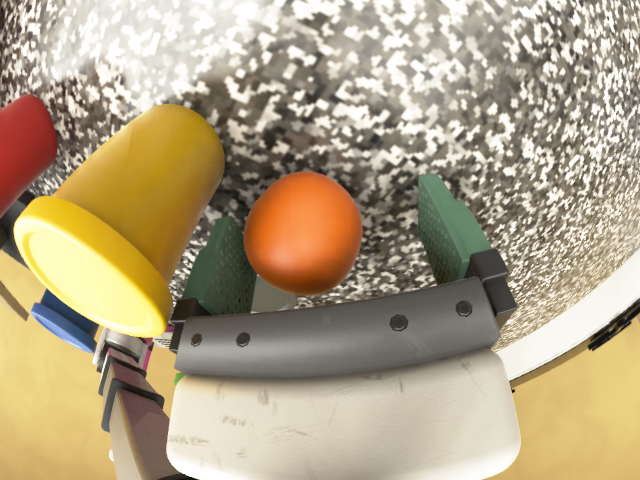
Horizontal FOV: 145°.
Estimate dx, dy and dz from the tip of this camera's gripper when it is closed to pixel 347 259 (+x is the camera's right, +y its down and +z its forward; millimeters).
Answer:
(7, 17, -28)

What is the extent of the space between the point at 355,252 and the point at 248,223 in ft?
0.156

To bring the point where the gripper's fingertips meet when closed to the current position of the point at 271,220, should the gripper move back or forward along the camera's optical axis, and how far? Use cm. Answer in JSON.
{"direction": "back", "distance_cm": 3.6}

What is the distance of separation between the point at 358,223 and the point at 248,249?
0.159 feet

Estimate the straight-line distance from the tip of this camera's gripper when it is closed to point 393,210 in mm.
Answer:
41

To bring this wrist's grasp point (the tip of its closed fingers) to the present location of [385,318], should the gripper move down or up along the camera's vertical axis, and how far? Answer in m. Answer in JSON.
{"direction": "down", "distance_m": 0.029}

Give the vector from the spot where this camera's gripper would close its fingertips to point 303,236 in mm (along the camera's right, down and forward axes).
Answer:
(-11, 8, -39)

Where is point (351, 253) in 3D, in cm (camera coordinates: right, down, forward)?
(1.3, 0.6, 10.5)

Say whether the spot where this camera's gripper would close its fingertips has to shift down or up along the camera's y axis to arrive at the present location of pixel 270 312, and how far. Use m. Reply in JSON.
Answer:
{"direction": "down", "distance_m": 0.030}

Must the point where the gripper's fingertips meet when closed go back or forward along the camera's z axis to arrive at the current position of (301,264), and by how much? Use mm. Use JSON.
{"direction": "back", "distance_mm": 38}

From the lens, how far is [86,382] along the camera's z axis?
4.028ft

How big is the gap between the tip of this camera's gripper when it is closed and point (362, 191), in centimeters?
2.5

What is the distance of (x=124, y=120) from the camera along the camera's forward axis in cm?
9.4

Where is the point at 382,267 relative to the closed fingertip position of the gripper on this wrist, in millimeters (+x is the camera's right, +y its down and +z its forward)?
(41, 29, 51)

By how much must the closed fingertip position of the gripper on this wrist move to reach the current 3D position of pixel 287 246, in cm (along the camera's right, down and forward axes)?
(-1.6, 1.1, -3.9)

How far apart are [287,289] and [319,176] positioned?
5.0cm

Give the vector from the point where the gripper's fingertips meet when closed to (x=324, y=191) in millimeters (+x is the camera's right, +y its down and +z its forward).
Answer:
(-3, -11, -30)

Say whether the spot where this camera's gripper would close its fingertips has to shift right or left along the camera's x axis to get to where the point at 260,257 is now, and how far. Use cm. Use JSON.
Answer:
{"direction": "left", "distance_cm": 2.8}

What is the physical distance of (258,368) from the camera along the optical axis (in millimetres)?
60

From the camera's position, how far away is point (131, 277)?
4.9 centimetres
